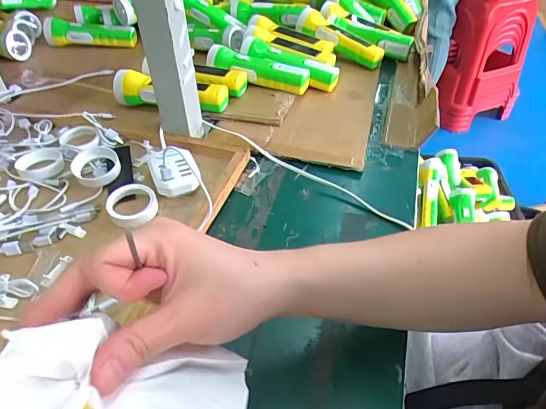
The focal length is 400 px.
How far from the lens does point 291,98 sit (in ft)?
2.046

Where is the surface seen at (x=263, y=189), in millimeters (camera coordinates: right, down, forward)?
(-12, -18, 491)

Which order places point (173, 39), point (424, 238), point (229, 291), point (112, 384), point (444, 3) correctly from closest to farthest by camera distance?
point (112, 384), point (229, 291), point (424, 238), point (173, 39), point (444, 3)

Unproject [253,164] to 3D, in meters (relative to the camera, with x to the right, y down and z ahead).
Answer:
(-0.026, -0.052, 0.522)

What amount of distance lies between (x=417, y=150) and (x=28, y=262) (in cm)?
48.9

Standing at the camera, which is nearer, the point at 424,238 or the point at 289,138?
the point at 424,238

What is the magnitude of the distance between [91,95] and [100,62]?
176 mm

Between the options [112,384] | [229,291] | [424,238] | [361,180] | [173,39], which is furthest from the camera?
[361,180]

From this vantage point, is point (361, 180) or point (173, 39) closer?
point (173, 39)

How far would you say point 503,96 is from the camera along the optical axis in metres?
1.954

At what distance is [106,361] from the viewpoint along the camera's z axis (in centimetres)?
18.5

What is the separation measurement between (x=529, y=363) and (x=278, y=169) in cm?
33.8

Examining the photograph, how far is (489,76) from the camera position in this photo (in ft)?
6.105

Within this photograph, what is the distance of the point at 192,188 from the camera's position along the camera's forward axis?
45.3 cm

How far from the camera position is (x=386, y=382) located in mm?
326

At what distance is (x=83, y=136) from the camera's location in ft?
1.787

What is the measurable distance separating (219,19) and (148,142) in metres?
0.353

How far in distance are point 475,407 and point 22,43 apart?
90.0cm

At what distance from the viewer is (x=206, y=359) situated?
0.229m

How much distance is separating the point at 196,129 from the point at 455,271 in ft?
1.226

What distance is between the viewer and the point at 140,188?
0.455 metres

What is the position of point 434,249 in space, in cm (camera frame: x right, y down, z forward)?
(11.8, 3.3, 29.3)

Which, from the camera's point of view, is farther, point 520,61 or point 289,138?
point 520,61
